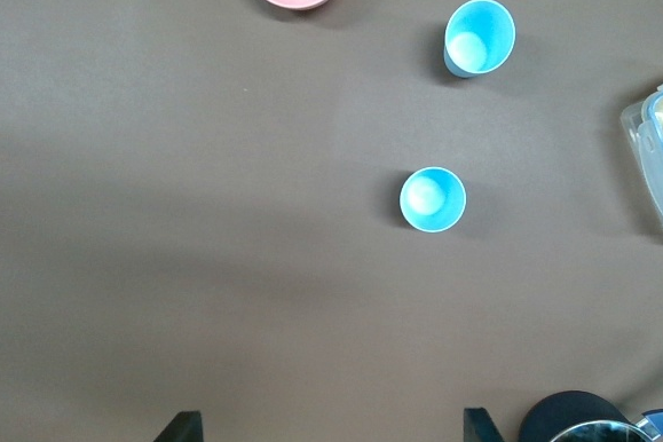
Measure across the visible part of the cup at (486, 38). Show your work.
Actual size ≈ 8.5 cm
Opposite edges: (444, 38), (514, 38)
Size in pixels = 514 − 444 = 70 px
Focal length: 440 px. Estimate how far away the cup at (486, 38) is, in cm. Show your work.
Depth = focal length × actual size ÷ size in pixels = 440 × 8.5 ÷ 70 = 53.4 cm
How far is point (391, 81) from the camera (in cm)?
57.6
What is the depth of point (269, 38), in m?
0.569
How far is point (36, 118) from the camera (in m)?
0.596
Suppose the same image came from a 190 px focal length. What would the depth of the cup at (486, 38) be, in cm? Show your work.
Depth = focal length × actual size ÷ size in pixels = 190 × 8.5 ÷ 70 = 23.1 cm
